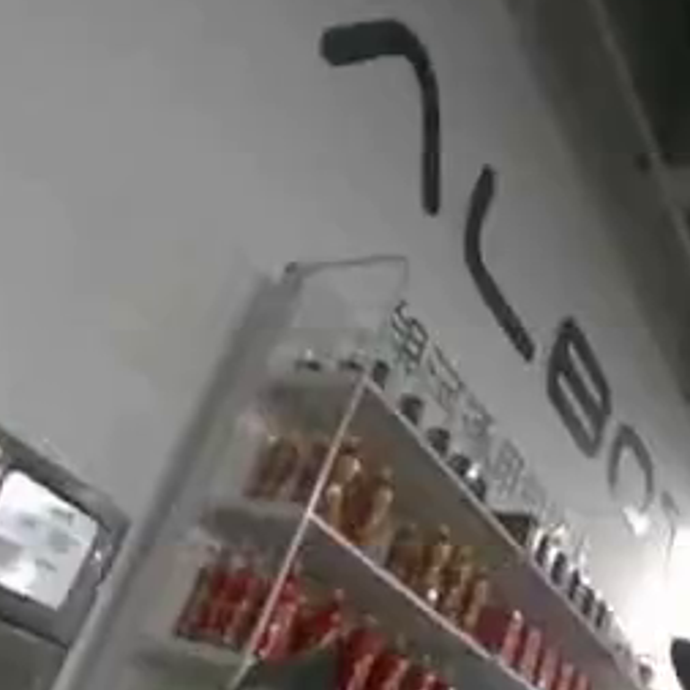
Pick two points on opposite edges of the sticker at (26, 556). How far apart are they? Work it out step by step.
Physical span ≈ 8.0 cm
Edge pixels: (11, 588), (56, 498)
Span in pixels = √((56 - 11)² + (588 - 498)²) = 101 px
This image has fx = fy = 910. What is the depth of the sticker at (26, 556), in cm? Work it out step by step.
Distance = focal length × physical span / span in pixels = 910 × 8.0 / 101 = 72.1 cm
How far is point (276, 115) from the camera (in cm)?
226.2
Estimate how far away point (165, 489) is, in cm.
200.6
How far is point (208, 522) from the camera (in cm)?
197.9
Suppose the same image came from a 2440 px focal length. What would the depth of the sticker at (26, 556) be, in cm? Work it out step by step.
Distance = focal length × physical span / span in pixels = 2440 × 8.0 / 101 = 193.3 cm
